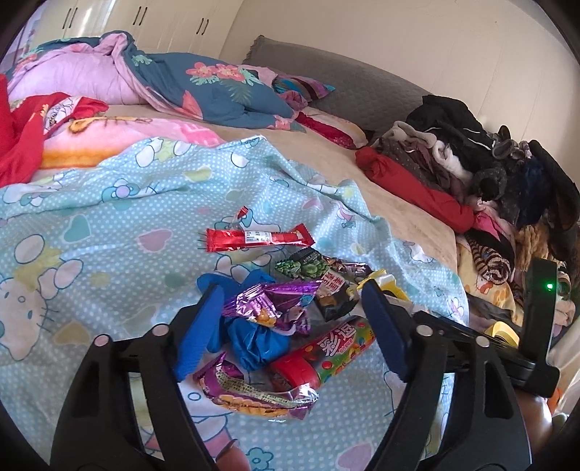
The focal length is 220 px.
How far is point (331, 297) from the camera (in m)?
0.173
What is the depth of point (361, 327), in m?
0.165
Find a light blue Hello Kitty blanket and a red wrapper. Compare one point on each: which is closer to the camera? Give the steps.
Light blue Hello Kitty blanket: pixel (101, 250), depth ≈ 14.9 cm
Red wrapper: pixel (220, 241), depth ≈ 20.5 cm
Depths: 14.9 < 20.5
Closer to the camera: light blue Hello Kitty blanket
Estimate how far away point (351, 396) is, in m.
0.136
